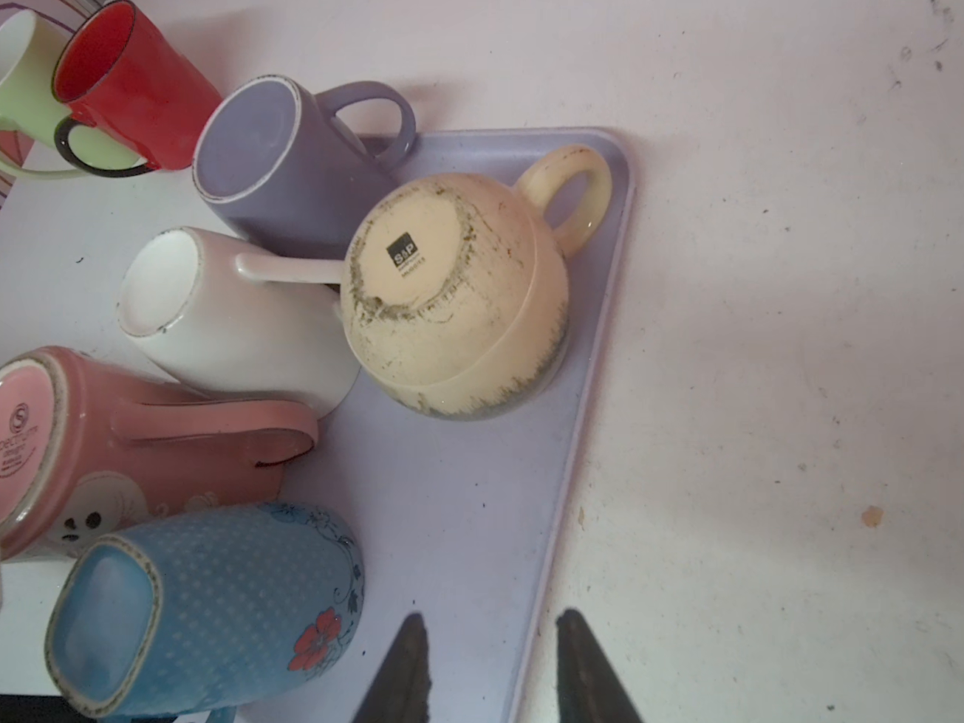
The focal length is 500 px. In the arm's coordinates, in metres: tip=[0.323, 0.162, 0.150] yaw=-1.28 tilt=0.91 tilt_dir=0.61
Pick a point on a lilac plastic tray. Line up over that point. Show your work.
Lilac plastic tray: at (477, 467)
Going straight down, the gripper lands at: (596, 597)
Error right in the picture ≈ -0.054 m
Error up in the picture ≈ 0.055 m
Picture right, in the arm's axes = (cos(yaw), sin(yaw)) = (cos(-1.28), sin(-1.28)) = (0.287, -0.958)
Picture up, in the arm's axes = (-sin(yaw), cos(yaw)) = (0.958, 0.287)
Move = error right × picture right + error up × picture up = -0.054 × (0.287, -0.958) + 0.055 × (0.958, 0.287) = (0.037, 0.068) m
Goal = tip + move = (0.323, 0.162) + (0.037, 0.068) = (0.360, 0.230) m
Length of the move = √(0.037² + 0.068²) = 0.077 m
Lined up to begin with (within 0.02 m)? 0.077 ≥ 0.02, so no
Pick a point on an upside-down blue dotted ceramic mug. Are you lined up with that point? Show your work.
Upside-down blue dotted ceramic mug: at (232, 588)
Going straight down, the gripper lands at: (596, 597)
Error right in the picture ≈ -0.124 m
Error up in the picture ≈ 0.005 m
Picture right, in the arm's axes = (cos(yaw), sin(yaw)) = (cos(-1.28), sin(-1.28)) = (0.287, -0.958)
Picture up, in the arm's axes = (-sin(yaw), cos(yaw)) = (0.958, 0.287)
Move = error right × picture right + error up × picture up = -0.124 × (0.287, -0.958) + 0.005 × (0.958, 0.287) = (-0.031, 0.120) m
Goal = tip + move = (0.323, 0.162) + (-0.031, 0.120) = (0.292, 0.282) m
Length of the move = √((-0.031)² + 0.120²) = 0.124 m
Lined up (within 0.02 m)? 0.124 ≥ 0.02, so no
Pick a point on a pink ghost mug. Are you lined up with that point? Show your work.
Pink ghost mug: at (110, 436)
Going straight down, the gripper lands at: (596, 597)
Error right in the picture ≈ -0.175 m
Error up in the picture ≈ 0.059 m
Picture right, in the arm's axes = (cos(yaw), sin(yaw)) = (cos(-1.28), sin(-1.28)) = (0.287, -0.958)
Picture up, in the arm's axes = (-sin(yaw), cos(yaw)) = (0.958, 0.287)
Move = error right × picture right + error up × picture up = -0.175 × (0.287, -0.958) + 0.059 × (0.958, 0.287) = (0.006, 0.185) m
Goal = tip + move = (0.323, 0.162) + (0.006, 0.185) = (0.329, 0.347) m
Length of the move = √(0.006² + 0.185²) = 0.185 m
Lined up (within 0.02 m)? 0.185 ≥ 0.02, so no
